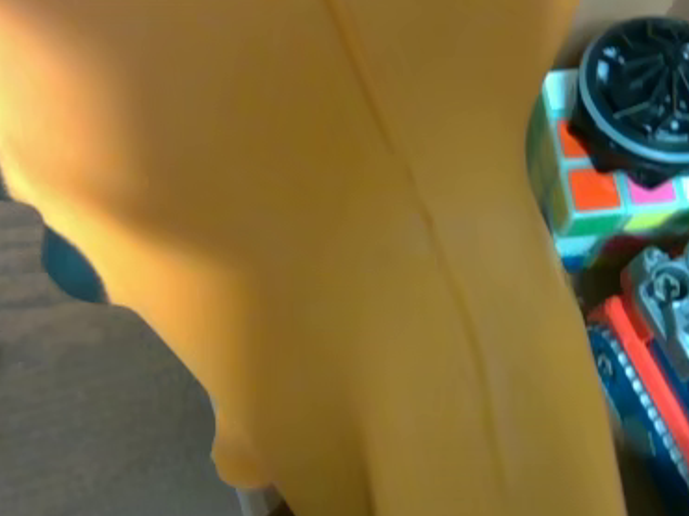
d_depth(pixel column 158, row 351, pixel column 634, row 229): 5.3 cm.
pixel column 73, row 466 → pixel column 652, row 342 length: 20.3 cm.
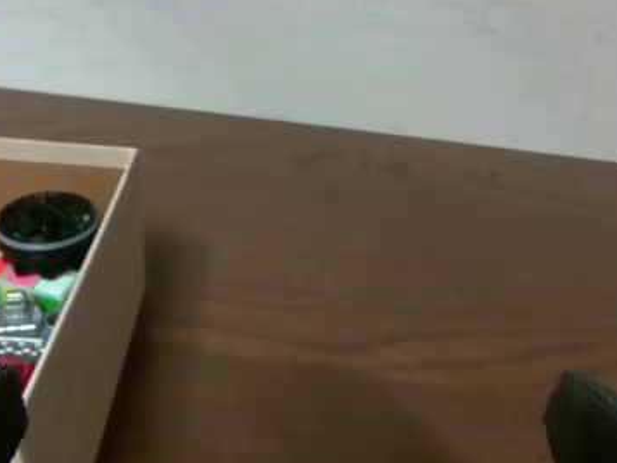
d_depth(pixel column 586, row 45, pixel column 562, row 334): 18.0 cm.
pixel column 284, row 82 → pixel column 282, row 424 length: 39.2 cm.
